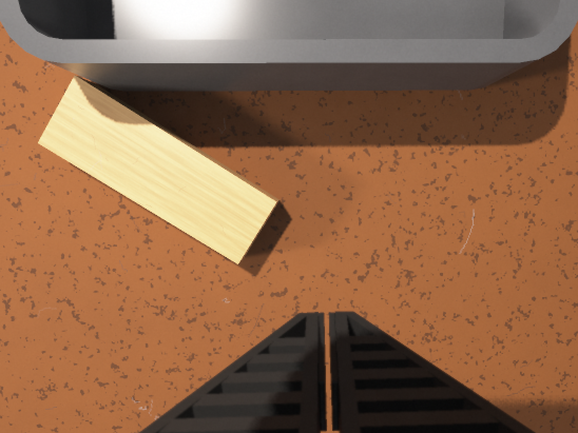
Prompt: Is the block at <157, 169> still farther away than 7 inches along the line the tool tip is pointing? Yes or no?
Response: No.

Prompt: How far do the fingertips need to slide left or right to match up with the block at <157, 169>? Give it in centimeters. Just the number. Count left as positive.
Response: +6.2

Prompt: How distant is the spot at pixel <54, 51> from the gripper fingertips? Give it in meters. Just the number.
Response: 0.121

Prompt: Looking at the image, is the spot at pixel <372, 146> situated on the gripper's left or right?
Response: right

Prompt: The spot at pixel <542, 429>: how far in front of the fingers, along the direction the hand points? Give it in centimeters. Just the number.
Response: 8.3

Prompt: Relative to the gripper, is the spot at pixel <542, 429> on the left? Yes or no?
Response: No.

